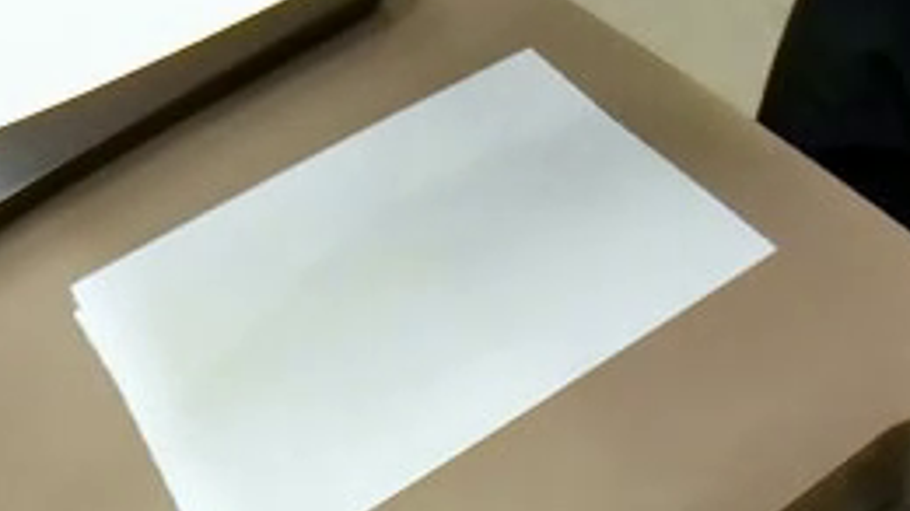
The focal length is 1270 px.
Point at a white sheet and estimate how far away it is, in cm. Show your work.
Pixel: (351, 320)
Edge pixels: (149, 443), (644, 145)
Span in pixels = √((644 - 149)² + (443 - 145)²) = 578 px
Actual span ≈ 29.6 cm
Distance = focal length · actual span / span in pixels = 1270 · 29.6 / 578 = 65.0 cm
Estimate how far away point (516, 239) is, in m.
0.614
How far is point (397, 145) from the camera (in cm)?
67.7
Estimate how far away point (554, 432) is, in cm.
54.3
